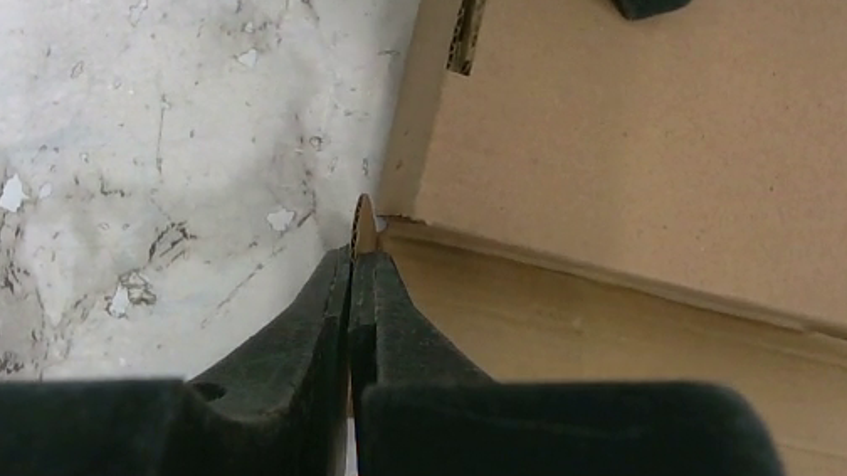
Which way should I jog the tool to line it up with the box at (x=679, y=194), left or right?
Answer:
Right!
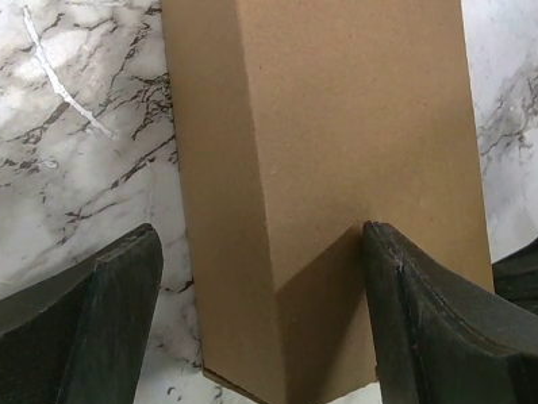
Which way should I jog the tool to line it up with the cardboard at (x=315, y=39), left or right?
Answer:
Right!
